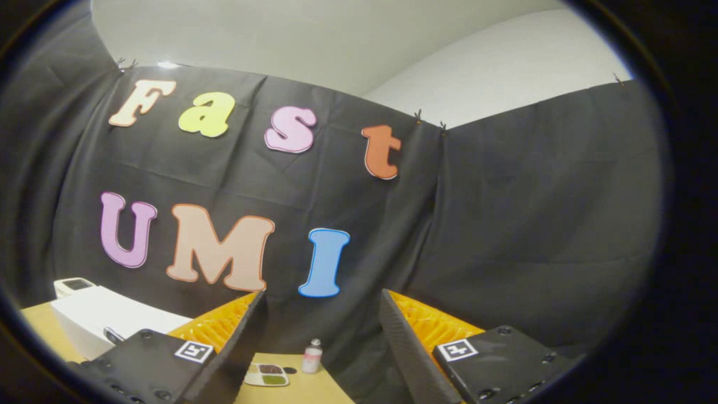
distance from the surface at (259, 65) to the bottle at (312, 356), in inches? ~122.2 inches
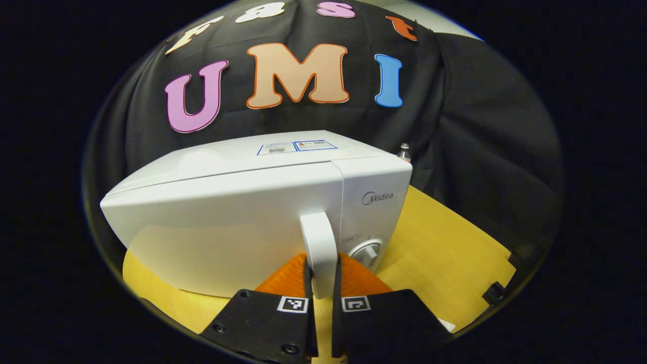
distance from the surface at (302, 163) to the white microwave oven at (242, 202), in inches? ~2.3 inches
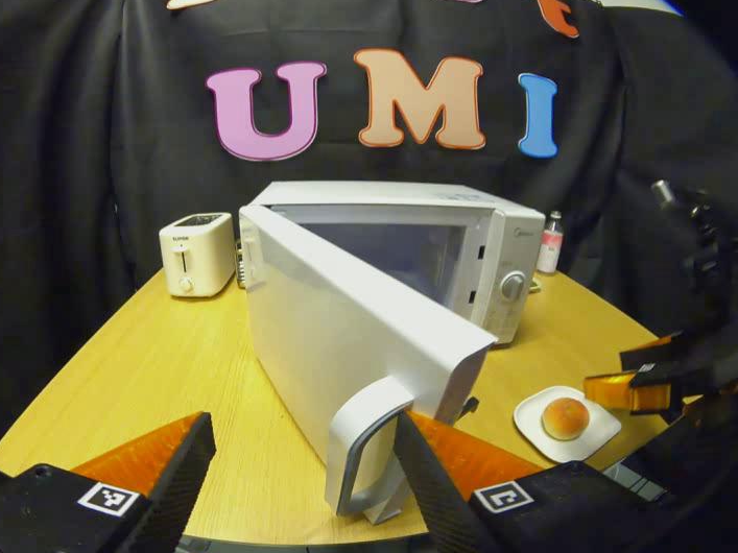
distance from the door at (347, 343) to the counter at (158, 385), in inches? ~12.2 inches
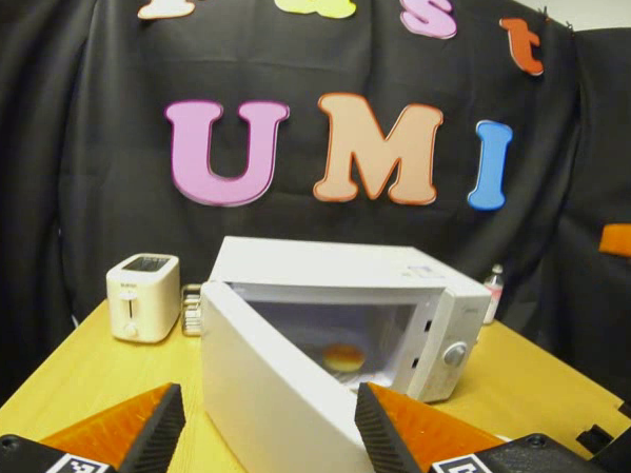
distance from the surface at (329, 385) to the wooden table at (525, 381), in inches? ~25.2 inches
